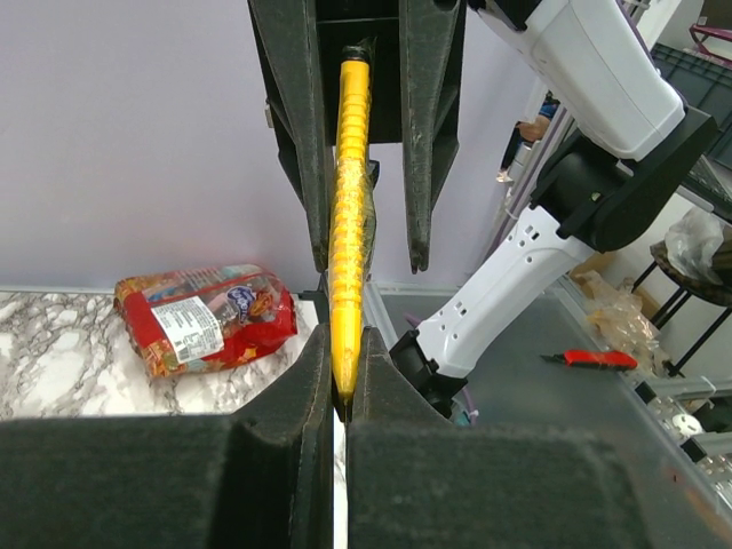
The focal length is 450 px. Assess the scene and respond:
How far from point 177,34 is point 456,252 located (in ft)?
1.85

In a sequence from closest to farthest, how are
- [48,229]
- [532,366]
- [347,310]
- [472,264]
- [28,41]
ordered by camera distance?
[347,310], [28,41], [48,229], [532,366], [472,264]

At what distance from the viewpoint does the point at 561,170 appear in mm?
395

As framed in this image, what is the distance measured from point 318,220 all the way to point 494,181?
697mm

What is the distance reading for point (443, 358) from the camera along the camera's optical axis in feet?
1.55

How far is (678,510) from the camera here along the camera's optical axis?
2.008 ft

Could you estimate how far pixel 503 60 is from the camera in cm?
64.3

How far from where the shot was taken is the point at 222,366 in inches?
22.49

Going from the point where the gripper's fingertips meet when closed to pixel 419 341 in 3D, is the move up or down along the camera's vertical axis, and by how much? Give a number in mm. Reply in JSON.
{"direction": "down", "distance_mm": 50}

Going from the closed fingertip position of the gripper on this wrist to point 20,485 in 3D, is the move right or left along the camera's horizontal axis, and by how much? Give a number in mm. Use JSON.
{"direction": "left", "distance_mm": 18}

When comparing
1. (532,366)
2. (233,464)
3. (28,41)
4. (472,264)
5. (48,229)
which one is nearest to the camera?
(233,464)

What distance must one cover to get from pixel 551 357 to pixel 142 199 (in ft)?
2.30

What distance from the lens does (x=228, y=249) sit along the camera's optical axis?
0.70 metres

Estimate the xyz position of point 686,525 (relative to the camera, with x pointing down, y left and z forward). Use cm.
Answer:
(33.0, -42.8, 59.7)

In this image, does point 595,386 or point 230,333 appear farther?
point 595,386

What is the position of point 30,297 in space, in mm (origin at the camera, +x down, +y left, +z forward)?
(24, 449, 587)

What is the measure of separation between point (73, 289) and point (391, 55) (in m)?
0.62

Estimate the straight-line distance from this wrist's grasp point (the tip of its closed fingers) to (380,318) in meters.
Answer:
0.60

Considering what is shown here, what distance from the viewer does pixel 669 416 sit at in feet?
2.46

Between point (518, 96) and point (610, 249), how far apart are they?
1.274ft

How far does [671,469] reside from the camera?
0.67 m

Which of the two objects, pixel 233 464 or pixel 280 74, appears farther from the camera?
pixel 280 74

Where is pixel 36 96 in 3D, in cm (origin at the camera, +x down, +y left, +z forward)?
(-20.7, 37.7, 50.1)

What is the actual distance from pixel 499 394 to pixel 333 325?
2.073 ft

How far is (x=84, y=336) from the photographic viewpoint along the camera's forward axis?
0.56 m

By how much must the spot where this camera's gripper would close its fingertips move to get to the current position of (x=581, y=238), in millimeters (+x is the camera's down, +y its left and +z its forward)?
(-55, -192, 241)

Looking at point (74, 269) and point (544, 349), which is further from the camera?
point (544, 349)
